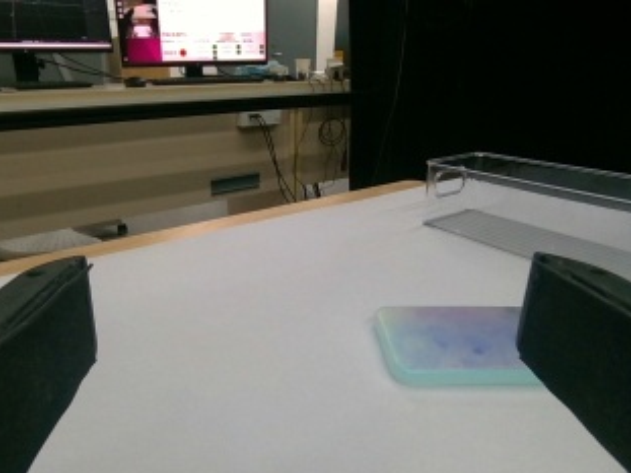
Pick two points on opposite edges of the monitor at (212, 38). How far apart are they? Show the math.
Actual span ≈ 61.1 cm
Edges: (118, 38), (266, 38)
Apparent span = 266 - 118 = 148 px
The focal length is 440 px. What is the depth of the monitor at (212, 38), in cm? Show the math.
Depth = focal length × actual span / apparent span = 440 × 61.1 / 148 = 181.6 cm
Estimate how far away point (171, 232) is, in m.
0.57
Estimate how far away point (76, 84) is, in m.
1.53
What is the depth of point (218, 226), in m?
0.58
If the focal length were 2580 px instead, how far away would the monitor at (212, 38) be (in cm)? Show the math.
Depth = focal length × actual span / apparent span = 2580 × 61.1 / 148 = 1065.1 cm
